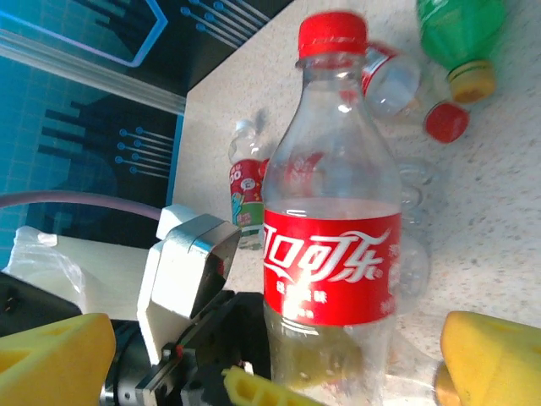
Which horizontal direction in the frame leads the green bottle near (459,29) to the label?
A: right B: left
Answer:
B
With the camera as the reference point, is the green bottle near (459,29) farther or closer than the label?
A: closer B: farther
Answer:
B
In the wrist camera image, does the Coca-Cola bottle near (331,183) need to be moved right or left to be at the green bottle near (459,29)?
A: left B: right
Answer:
B
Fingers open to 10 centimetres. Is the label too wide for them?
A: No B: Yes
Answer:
A
